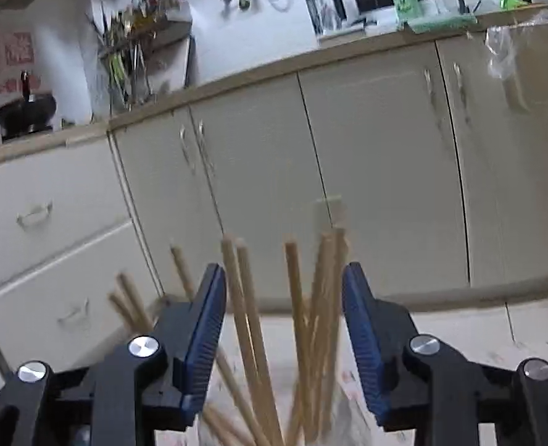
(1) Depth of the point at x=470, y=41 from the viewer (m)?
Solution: 0.731
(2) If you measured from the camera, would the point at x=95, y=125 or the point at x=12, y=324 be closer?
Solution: point at x=12, y=324
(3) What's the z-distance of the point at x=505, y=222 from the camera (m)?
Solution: 0.860
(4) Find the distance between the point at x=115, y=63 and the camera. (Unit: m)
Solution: 1.608
